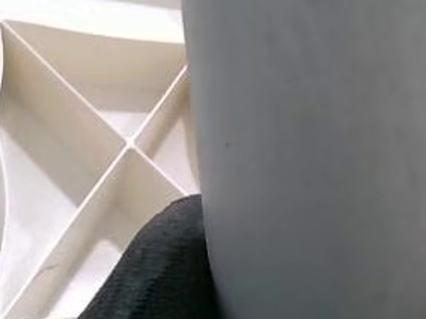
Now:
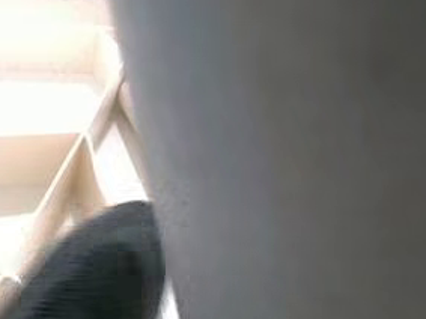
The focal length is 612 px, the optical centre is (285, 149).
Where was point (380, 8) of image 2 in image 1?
out of view
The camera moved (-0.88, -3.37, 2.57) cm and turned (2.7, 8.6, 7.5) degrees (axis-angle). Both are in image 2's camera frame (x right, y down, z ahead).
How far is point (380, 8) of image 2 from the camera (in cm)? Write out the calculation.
In image 1: out of view, so can't triangulate
Depth by eye: about 4.3 cm
